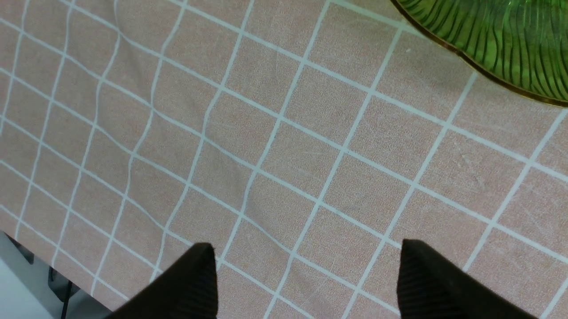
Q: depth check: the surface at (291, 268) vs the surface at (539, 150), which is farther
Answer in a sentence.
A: Checking the surface at (291, 268) against the surface at (539, 150), the farther from the camera turns out to be the surface at (291, 268).
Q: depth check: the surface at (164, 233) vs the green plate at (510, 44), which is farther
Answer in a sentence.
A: Checking the surface at (164, 233) against the green plate at (510, 44), the farther from the camera turns out to be the surface at (164, 233).
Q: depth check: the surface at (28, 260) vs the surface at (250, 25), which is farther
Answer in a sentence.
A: Checking the surface at (28, 260) against the surface at (250, 25), the farther from the camera turns out to be the surface at (28, 260).
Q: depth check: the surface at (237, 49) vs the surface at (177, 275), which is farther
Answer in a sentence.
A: Checking the surface at (237, 49) against the surface at (177, 275), the farther from the camera turns out to be the surface at (237, 49).
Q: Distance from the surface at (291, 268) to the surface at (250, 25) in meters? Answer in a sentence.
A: From the surface at (250, 25) to the surface at (291, 268) it is 0.17 meters.
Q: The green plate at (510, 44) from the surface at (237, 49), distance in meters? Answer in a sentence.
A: The segment joining the green plate at (510, 44) and the surface at (237, 49) has a length of 0.16 meters.
